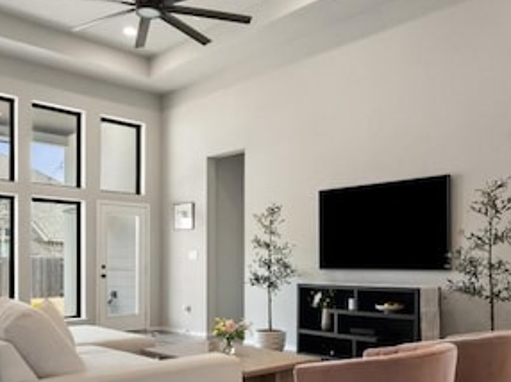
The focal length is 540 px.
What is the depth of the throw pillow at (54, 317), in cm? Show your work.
Edge pixels: (30, 300), (75, 344)
Actual span ≈ 38.7 cm
Span in the image = √((75 − 30)² + (344 − 300)²) = 63 px
Depth = focal length × actual span / span in the image = 540 × 38.7 / 63 = 331.7 cm
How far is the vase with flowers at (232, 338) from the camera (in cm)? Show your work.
Edge pixels: (210, 334), (246, 334)
Actual span ≈ 25.9 cm
Span in the image = 246 − 210 = 36 px
Depth = focal length × actual span / span in the image = 540 × 25.9 / 36 = 388.5 cm
